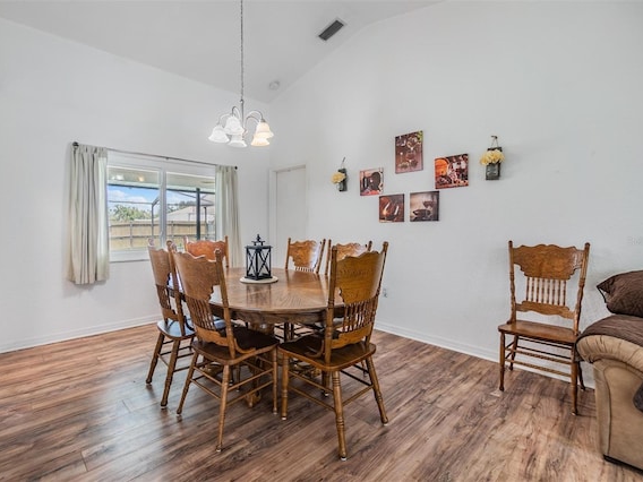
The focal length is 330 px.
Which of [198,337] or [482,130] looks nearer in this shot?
[198,337]

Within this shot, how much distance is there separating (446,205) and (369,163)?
41.9 inches

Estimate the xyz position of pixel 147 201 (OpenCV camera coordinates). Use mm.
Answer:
(-2165, -485, 4023)

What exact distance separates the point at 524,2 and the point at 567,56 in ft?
2.02

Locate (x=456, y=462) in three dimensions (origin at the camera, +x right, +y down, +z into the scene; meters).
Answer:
(0.69, 1.14, 1.75)

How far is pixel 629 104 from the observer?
2475mm

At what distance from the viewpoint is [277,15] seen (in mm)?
3472

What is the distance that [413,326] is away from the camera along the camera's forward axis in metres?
3.64

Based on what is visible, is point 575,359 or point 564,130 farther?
point 564,130

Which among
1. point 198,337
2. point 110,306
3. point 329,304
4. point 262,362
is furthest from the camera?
point 110,306

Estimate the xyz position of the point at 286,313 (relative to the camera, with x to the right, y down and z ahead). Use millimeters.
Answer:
(-183, 382, 1729)

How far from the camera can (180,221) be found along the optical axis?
14.3 ft

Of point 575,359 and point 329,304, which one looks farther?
point 575,359

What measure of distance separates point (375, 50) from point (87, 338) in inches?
178

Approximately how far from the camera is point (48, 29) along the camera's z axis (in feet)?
10.3

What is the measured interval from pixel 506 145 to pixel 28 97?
14.8ft

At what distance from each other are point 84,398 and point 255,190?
11.4 feet

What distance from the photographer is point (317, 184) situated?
4.54 metres

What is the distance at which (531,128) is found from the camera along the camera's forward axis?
9.37ft

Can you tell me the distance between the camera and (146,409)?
213 cm

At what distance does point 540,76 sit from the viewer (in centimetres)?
281

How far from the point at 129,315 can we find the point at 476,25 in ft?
15.5

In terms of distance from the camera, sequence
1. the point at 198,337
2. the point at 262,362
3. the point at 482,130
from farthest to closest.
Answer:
the point at 482,130, the point at 262,362, the point at 198,337
